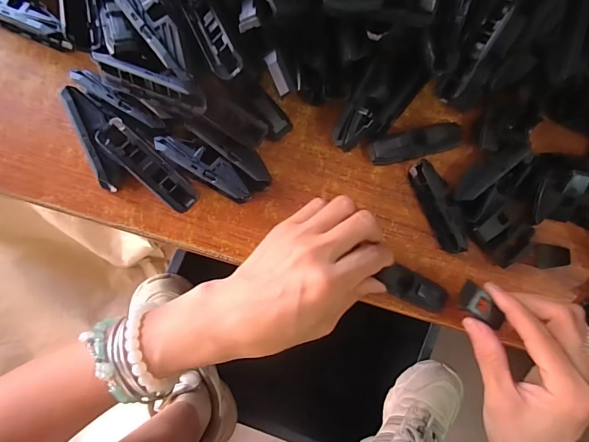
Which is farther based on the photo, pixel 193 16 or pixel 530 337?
pixel 193 16

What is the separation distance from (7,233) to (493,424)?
87.7 centimetres

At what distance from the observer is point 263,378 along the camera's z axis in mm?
671

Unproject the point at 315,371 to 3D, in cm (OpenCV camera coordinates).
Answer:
(4.0, 27.1, 66.1)

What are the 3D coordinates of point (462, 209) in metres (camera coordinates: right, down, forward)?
(0.127, -0.008, 0.263)

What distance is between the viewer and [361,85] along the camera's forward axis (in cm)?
25.8

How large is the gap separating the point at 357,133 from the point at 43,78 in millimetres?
228

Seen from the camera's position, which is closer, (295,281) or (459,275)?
(295,281)

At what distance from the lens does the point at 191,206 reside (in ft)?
0.89

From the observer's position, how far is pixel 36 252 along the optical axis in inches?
31.09

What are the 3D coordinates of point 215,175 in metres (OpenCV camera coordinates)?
(-0.053, -0.031, 0.257)

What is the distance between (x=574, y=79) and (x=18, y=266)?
934 millimetres

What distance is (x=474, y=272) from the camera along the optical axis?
270 millimetres

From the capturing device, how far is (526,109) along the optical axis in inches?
10.11

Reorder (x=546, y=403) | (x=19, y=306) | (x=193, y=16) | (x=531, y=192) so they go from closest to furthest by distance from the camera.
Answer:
(x=546, y=403) → (x=193, y=16) → (x=531, y=192) → (x=19, y=306)

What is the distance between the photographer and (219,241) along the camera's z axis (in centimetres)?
27.2

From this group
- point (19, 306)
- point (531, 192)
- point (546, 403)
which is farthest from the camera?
point (19, 306)

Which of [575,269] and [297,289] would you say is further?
[575,269]

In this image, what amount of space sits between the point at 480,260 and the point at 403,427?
30.4 centimetres

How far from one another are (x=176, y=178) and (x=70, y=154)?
0.266 feet

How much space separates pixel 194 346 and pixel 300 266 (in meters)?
0.08

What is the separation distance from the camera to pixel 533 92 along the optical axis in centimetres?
25.5

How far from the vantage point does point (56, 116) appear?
0.920 ft
